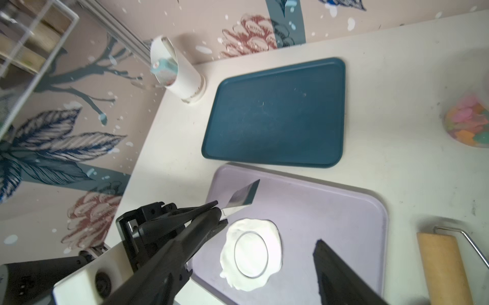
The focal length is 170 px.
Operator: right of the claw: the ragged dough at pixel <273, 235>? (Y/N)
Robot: Y.
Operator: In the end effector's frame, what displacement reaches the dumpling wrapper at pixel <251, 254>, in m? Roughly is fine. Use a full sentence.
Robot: The gripper should go 0.01m to the right, 0.26m down and 0.18m forward.
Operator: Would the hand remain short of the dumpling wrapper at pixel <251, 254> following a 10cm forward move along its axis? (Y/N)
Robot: Y.
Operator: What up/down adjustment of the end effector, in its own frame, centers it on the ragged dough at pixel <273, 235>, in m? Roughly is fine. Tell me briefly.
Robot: Shift 0.22m down.
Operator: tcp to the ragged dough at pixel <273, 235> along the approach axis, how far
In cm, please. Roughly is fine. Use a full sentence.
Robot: Measured along the approach axis, the fingertips are short of the ragged dough at pixel <273, 235> by 19cm.
